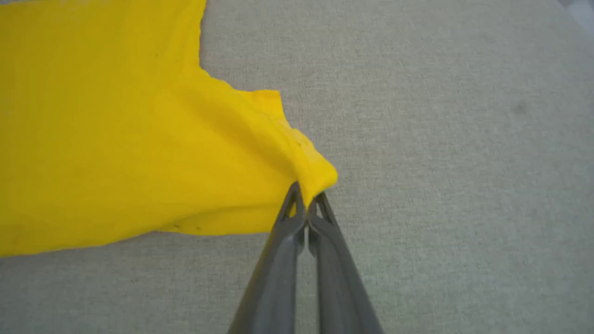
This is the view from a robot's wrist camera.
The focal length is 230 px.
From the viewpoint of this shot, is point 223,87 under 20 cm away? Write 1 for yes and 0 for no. 1
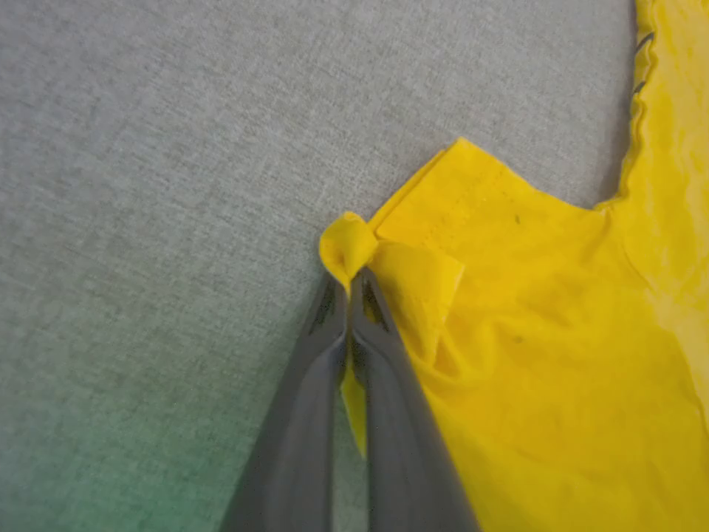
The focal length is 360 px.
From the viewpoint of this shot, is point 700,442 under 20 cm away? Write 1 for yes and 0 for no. 1
